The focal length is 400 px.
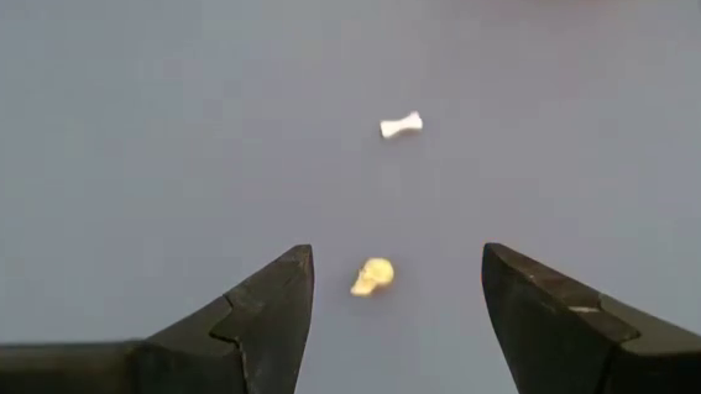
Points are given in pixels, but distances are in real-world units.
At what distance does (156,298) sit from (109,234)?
0.135ft

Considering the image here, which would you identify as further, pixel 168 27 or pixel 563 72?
pixel 563 72

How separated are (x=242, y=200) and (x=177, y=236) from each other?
3.8 centimetres

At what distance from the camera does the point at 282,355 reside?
0.08 meters

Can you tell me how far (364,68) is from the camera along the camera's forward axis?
0.792ft

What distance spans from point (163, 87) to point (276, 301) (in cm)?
19.3

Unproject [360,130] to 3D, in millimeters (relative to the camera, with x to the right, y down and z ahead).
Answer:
(6, -39, 233)

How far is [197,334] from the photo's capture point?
0.06m

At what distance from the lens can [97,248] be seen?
204 millimetres

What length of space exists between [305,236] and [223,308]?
0.15 metres

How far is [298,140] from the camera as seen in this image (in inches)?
8.98

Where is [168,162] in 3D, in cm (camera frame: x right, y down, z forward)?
(-9.8, -1.9, 21.7)

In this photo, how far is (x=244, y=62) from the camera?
233mm

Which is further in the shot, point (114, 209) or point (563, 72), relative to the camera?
point (563, 72)

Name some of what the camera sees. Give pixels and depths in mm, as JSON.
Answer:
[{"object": "white bone", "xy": [401, 127], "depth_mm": 234}, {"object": "yellowish skull", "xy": [372, 277], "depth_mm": 207}]

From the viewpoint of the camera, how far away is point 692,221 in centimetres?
24.7

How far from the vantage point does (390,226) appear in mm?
224

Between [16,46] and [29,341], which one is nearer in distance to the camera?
[29,341]
